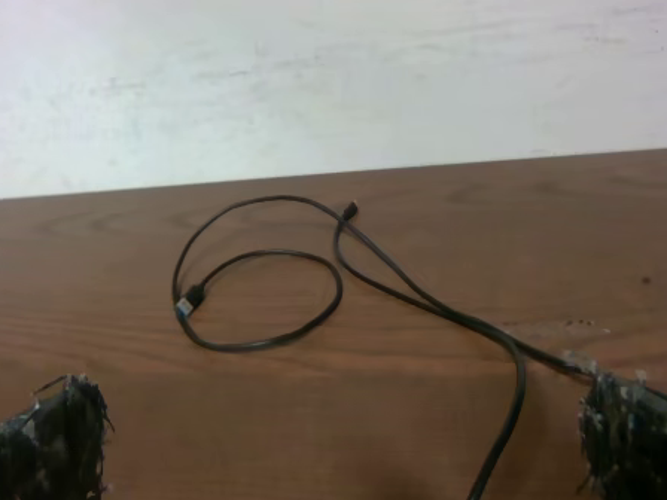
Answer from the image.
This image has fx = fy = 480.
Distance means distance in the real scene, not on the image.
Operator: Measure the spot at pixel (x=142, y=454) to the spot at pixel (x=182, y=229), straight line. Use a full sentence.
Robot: The spot at pixel (x=142, y=454) and the spot at pixel (x=182, y=229) sit about 11.9 inches from each other.
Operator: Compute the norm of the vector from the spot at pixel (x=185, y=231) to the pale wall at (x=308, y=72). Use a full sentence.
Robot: Taking depth into account, the spot at pixel (x=185, y=231) and the pale wall at (x=308, y=72) are 9.0 inches apart.
